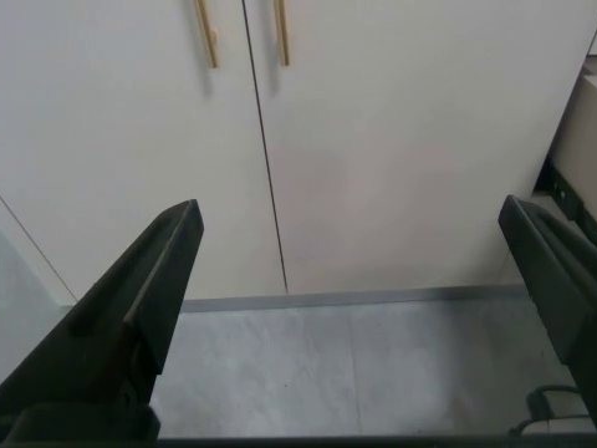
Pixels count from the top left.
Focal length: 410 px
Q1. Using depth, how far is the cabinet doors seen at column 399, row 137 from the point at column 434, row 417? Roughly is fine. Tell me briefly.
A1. Straight line: 49 cm.

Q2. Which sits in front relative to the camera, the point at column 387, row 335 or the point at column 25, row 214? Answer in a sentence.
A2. The nearer one is the point at column 25, row 214.

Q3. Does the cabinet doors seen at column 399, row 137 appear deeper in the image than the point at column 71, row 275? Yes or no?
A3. no

